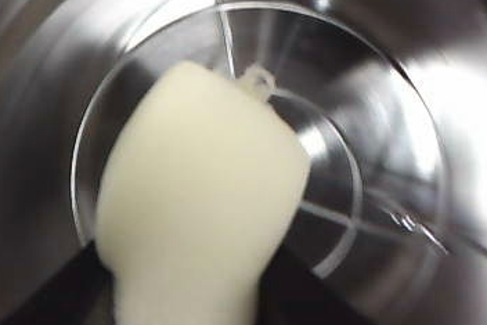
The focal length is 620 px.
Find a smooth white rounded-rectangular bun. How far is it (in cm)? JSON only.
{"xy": [204, 180], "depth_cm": 9.5}
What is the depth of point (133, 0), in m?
0.159
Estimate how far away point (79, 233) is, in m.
0.176
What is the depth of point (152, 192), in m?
0.096
